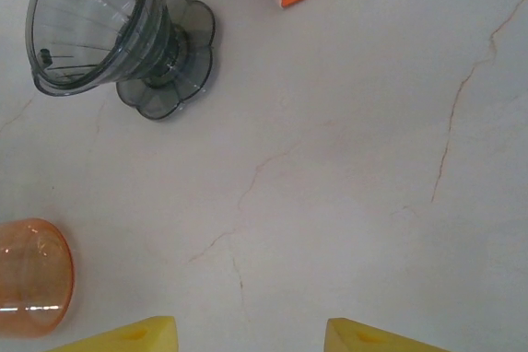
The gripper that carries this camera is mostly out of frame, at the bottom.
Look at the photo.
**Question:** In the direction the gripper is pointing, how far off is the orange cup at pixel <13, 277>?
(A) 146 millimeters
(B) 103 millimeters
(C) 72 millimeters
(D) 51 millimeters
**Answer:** A

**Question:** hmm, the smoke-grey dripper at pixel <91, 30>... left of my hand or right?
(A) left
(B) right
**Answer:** A

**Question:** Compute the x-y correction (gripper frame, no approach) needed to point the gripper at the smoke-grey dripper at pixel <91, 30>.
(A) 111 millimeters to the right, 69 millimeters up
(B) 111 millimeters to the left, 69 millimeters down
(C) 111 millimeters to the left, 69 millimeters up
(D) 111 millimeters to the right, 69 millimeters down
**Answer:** C

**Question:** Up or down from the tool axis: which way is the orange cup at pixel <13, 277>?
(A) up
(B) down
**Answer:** B

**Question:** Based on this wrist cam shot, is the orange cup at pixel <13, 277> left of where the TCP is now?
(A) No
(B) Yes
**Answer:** B

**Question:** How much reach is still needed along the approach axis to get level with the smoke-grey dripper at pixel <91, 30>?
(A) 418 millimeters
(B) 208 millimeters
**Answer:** B

